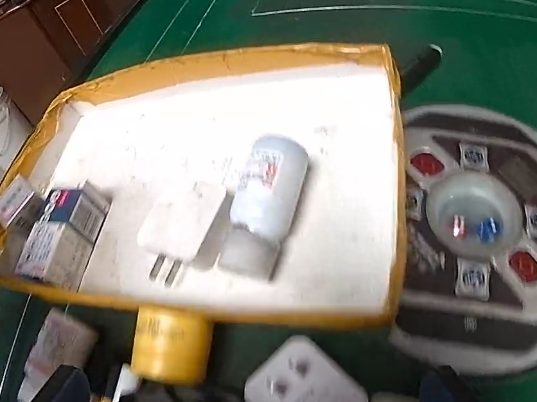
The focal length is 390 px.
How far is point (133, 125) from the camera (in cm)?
31.0
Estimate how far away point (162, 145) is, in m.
0.288
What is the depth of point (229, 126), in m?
0.275
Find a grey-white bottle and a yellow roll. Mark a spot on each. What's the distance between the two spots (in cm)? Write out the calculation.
Grey-white bottle: at (263, 199), depth: about 20.4 cm
Yellow roll: at (171, 343), depth: about 17.8 cm
Difference across the image: about 8.2 cm
Depth difference = 20.4 - 17.8 = 2.6 cm
Total distance = sqrt(difference across the image^2 + depth difference^2) = sqrt(8.2^2 + 2.6^2) = 8.6 cm
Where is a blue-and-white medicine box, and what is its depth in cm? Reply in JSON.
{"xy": [61, 232], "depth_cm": 23.5}
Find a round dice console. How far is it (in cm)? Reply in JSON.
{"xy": [482, 232], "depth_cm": 20.4}
